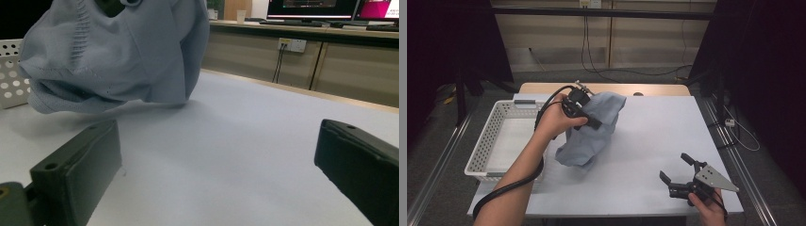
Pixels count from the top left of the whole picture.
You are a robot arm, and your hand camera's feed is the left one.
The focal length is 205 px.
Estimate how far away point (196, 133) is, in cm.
28.4
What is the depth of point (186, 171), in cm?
21.7
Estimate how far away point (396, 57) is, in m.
1.095
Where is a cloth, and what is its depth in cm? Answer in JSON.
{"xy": [118, 57], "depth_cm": 23.8}
